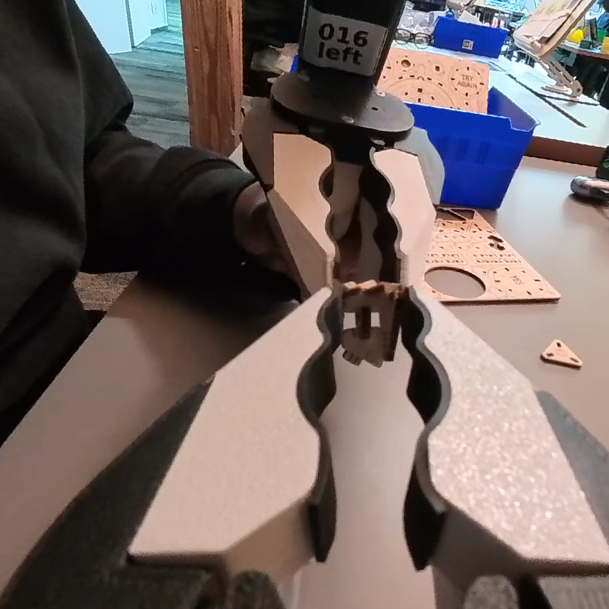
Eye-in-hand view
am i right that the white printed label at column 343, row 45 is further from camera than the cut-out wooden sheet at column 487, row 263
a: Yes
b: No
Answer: b
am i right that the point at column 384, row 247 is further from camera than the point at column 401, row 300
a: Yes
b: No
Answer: a
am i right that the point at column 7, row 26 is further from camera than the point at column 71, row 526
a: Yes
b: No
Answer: a
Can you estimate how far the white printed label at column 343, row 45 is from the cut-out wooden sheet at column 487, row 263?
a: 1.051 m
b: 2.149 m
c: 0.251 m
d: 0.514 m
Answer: c
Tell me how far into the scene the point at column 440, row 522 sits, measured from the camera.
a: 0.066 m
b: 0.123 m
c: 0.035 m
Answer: a
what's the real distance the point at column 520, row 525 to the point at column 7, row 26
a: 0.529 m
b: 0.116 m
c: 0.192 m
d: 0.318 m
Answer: d
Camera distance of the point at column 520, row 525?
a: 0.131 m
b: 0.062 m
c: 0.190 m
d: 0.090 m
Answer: b
